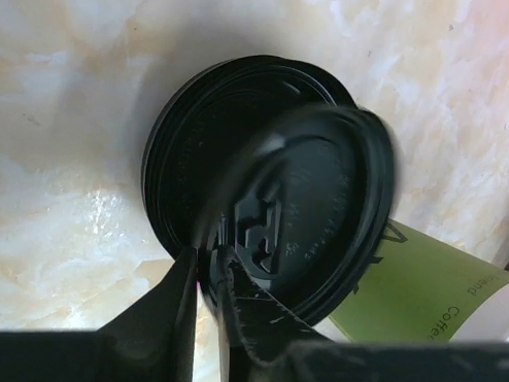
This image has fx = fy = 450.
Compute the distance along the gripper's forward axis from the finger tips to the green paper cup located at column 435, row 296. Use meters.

around 0.012 m

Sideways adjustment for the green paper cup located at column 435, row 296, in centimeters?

10.1 cm to the right

